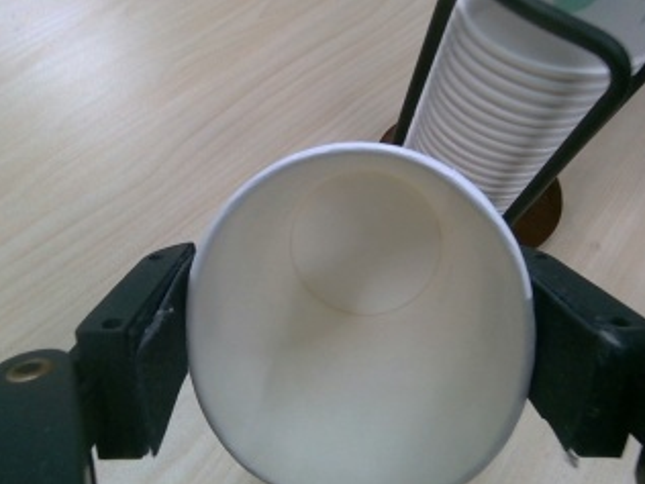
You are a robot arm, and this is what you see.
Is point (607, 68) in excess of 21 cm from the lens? No
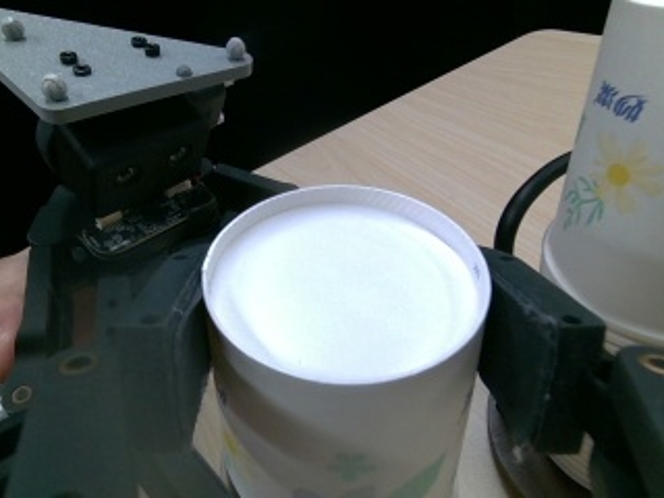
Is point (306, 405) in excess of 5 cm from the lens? Yes
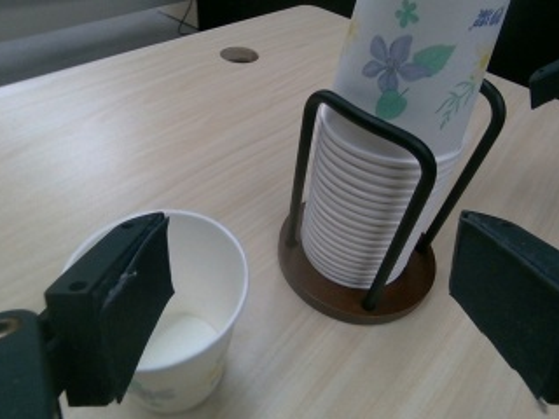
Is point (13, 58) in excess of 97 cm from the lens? Yes
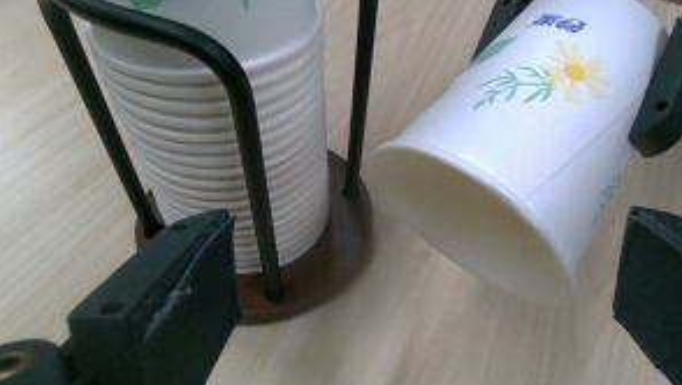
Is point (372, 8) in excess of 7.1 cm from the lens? Yes
